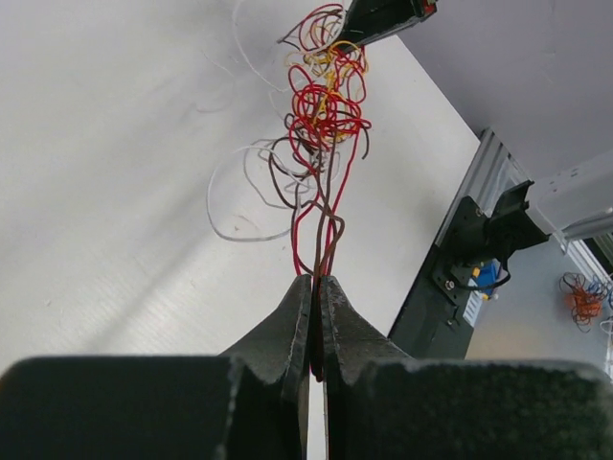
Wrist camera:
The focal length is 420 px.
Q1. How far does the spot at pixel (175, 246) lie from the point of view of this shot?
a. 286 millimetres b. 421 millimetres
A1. b

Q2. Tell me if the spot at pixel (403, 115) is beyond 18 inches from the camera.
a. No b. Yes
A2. b

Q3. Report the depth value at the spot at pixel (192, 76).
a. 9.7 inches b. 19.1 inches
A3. b

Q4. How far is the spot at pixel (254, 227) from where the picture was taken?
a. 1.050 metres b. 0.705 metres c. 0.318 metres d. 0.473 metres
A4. d

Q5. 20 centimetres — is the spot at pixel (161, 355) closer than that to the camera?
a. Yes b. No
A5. b

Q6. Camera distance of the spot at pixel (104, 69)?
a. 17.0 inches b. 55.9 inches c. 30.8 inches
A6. a

